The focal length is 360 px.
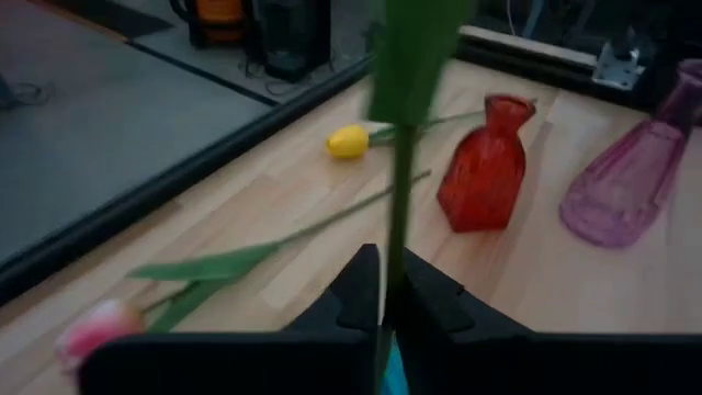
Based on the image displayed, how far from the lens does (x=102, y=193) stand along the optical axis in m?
1.444

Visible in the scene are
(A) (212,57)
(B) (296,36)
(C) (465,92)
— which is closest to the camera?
(C) (465,92)

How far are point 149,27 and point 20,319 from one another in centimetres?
320.0

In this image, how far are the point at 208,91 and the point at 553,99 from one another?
2.011 metres

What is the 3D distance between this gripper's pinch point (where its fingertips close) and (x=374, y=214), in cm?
21.7

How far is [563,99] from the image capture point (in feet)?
1.667

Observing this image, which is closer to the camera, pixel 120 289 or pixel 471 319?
pixel 471 319

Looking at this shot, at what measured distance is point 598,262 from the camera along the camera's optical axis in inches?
11.65

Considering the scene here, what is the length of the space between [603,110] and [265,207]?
476mm

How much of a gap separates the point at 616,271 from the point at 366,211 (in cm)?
21.4

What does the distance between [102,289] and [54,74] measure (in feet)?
8.713

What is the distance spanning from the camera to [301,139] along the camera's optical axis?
406 millimetres

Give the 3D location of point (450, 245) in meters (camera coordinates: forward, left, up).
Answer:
(0.303, -0.082, -0.038)

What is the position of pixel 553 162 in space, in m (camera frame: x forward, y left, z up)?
(0.395, -0.223, 0.042)

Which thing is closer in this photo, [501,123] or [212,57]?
[501,123]

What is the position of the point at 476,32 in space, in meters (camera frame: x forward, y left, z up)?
(0.658, -0.229, 0.313)

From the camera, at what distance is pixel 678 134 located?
0.257 meters

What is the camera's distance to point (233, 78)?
2224 mm

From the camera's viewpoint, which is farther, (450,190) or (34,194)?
(34,194)

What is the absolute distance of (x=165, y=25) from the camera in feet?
9.209

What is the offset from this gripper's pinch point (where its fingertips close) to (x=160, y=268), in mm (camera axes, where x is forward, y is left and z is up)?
(127, 140, -26)

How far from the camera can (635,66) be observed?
0.525m

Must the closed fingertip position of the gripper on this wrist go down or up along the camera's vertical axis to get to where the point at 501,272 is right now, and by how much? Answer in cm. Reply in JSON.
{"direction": "down", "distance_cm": 3.9}

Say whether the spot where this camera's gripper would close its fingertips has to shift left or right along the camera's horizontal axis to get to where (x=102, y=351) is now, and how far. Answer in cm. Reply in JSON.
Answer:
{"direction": "left", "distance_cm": 3.5}

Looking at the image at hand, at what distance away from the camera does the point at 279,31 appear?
2.115 metres

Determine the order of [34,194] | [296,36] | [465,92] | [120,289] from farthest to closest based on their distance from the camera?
[296,36], [34,194], [465,92], [120,289]

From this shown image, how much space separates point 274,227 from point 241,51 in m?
2.577
